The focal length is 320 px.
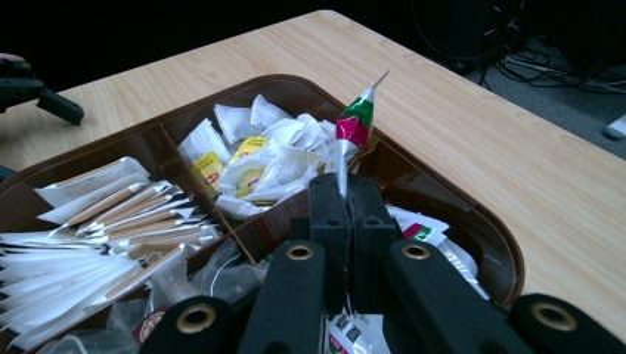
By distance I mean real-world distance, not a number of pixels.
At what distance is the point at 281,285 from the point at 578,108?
178.3 cm

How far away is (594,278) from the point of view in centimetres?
22.7

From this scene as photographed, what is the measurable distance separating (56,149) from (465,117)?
430mm

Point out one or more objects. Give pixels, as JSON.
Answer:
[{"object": "thin sachet", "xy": [353, 129]}]

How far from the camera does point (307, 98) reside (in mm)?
290

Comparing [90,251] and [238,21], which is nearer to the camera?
[90,251]

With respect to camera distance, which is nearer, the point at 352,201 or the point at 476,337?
the point at 476,337

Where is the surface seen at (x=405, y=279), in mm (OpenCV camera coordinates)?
(18, 20, 63)

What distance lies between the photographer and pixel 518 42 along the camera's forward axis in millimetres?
1658

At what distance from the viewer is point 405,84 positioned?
1.283 ft

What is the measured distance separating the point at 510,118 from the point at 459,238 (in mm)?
204

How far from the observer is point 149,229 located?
0.207 meters

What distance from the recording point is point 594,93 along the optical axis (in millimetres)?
1447

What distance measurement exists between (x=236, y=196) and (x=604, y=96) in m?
1.851

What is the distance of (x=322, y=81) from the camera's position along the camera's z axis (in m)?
0.397

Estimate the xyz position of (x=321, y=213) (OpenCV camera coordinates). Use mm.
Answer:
(2, 10, 85)

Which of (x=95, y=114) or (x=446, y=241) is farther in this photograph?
(x=95, y=114)

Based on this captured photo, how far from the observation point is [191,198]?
0.228 meters
